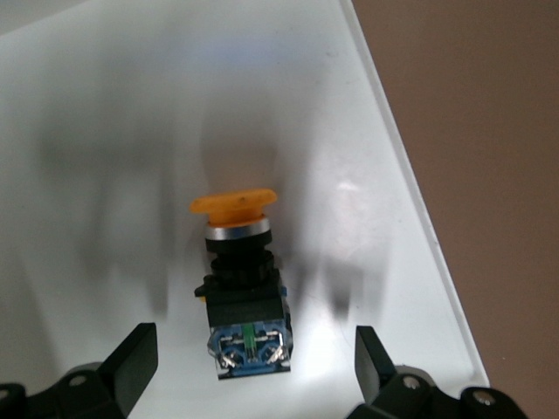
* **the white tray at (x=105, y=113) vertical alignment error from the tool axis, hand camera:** up 10.7 centimeters
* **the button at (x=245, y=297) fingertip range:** 2.5 centimeters
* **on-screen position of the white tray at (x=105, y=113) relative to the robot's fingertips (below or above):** above
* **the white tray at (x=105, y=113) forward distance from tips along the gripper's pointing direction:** 1.6 centimeters
